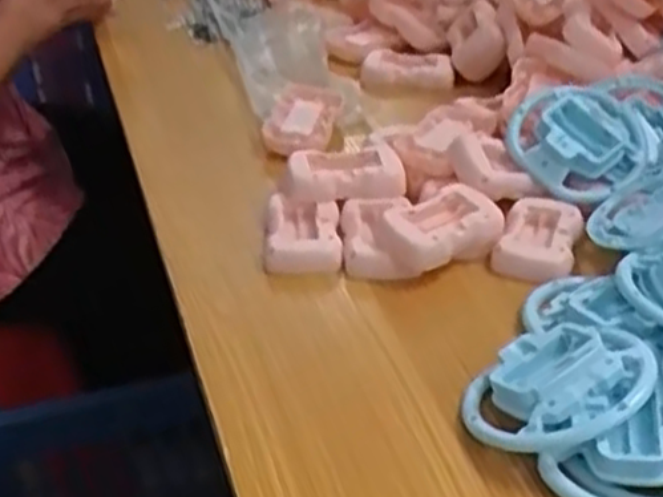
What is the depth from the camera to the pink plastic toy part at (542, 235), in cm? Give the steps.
Edges: (549, 198), (525, 281)
Real size across the view ≈ 6.0 cm
Size in pixels = √((549 − 525)² + (281 − 198)²) = 86 px
Focal length ≈ 930 px
Depth = focal length × real size / size in pixels = 930 × 6.0 / 86 = 64.9 cm
